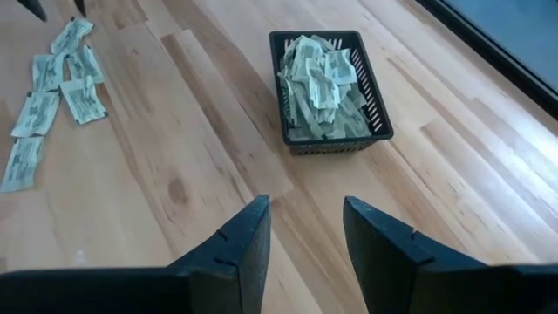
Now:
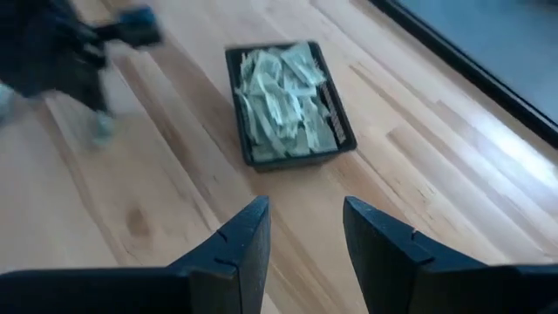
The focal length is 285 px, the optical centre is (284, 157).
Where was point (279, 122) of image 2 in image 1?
[318, 107]
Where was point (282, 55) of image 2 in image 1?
[323, 43]
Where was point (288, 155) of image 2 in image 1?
[325, 138]
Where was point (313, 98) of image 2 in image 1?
[352, 86]
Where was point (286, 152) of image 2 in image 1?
[323, 135]
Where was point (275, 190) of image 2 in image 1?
[309, 173]
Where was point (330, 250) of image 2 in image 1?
hidden
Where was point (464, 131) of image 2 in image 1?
[500, 130]
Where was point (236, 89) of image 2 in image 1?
[278, 72]
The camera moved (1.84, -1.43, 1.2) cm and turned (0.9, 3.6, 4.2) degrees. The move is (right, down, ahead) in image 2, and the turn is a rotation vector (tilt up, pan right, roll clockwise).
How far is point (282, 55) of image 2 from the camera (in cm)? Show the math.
Match in image 1: (323, 43)
Lens distortion: small
With the camera's turn undone = (323, 43) rotated by (-0.9, -3.6, -4.2) degrees = (297, 47)
Parallax in x = 297 - 282 = 15 px
Pixels from centre = 297 - 284 = 13 px
Depth = (focal length · move right - pixels from centre · move ahead) / parallax = (285 · 1.84 - 13 · 1.2) / 15 = (524.4 - 15.6) / 15 = 508.8 / 15 = 33.9 cm
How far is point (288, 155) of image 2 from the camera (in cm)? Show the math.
Match in image 1: (325, 138)
Lens distortion: small
With the camera's turn undone = (325, 138) rotated by (-0.9, -3.6, -4.2) degrees = (306, 140)
Parallax in x = 306 - 288 = 18 px
Pixels from centre = 306 - 284 = 22 px
Depth = (focal length · move right - pixels from centre · move ahead) / parallax = (285 · 1.84 - 22 · 1.2) / 18 = (524.4 - 26.4) / 18 = 498 / 18 = 27.7 cm
